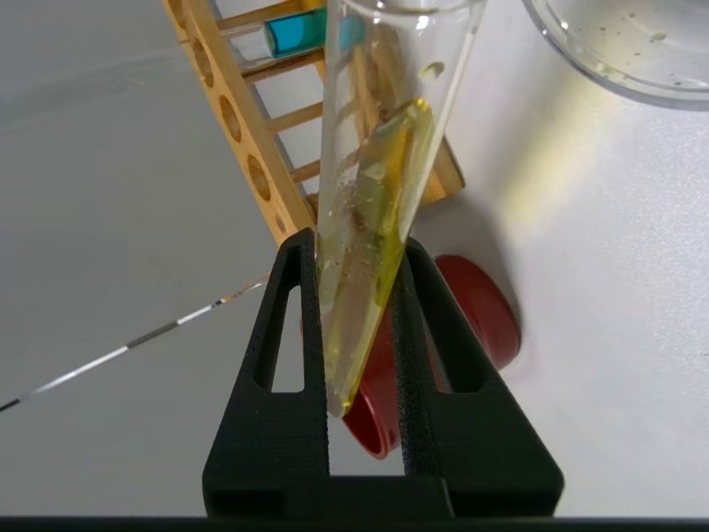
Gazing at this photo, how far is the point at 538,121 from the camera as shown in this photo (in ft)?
0.602

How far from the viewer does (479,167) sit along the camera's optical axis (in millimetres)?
222

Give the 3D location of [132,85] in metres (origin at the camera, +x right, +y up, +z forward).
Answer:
(-0.191, 0.156, 0.391)

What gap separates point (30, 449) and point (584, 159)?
416 mm

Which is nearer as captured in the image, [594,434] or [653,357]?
[653,357]

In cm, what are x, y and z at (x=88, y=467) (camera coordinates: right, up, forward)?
(-21.2, -16.1, 36.0)

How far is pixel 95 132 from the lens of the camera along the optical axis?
0.378 m

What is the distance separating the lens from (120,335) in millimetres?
375

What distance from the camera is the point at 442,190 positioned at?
9.15 inches

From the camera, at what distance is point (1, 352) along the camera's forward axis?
344mm

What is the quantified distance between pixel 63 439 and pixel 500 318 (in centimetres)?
34.1

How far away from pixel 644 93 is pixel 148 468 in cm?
40.9

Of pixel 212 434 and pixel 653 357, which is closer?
pixel 653 357

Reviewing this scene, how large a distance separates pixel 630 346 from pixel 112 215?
0.366 metres

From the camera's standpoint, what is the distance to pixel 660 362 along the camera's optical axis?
0.187 m

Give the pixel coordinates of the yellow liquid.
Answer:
(377, 244)

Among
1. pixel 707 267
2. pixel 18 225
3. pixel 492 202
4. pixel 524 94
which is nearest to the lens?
pixel 707 267

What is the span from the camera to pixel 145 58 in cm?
39.6
